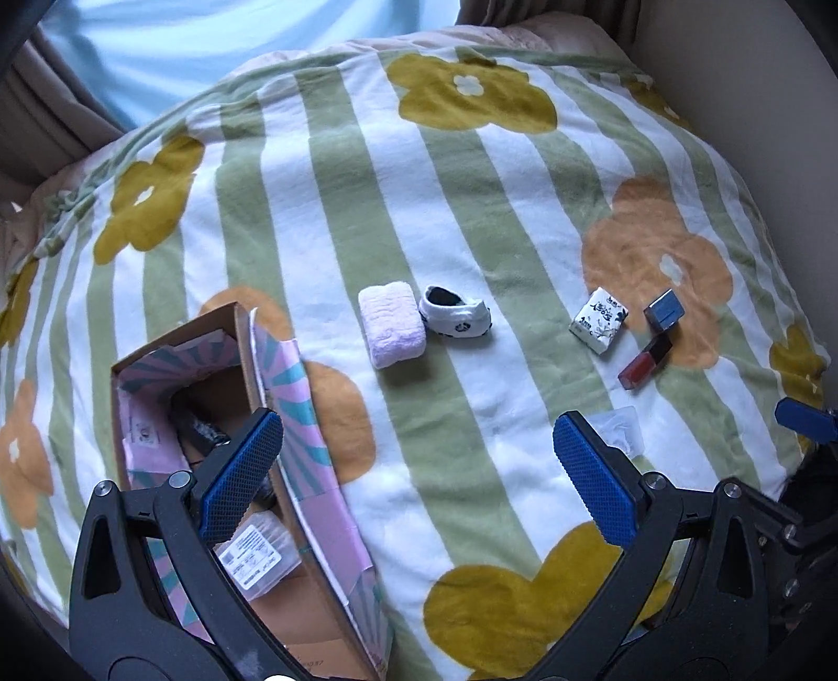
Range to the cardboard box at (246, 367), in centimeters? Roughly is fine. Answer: I'd estimate 20 cm.
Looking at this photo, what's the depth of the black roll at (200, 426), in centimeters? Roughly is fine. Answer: It's about 25 cm away.
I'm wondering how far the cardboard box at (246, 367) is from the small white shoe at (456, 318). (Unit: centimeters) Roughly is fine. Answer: It comes to 18 cm.
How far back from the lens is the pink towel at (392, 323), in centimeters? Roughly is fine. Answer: The camera is 28 cm from the pink towel at (392, 323).
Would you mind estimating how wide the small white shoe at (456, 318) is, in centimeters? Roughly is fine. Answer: roughly 4 cm
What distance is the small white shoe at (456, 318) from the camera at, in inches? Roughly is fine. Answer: I'd say 11 in.
